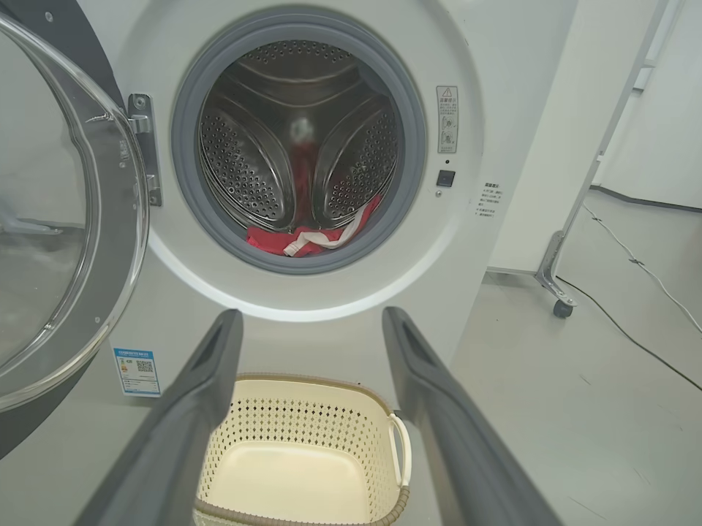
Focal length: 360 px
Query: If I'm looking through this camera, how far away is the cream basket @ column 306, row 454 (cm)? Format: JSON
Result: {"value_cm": 55.2}
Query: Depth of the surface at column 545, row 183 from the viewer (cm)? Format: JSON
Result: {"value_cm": 116.3}
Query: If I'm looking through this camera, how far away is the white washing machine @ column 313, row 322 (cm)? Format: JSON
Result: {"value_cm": 55.6}
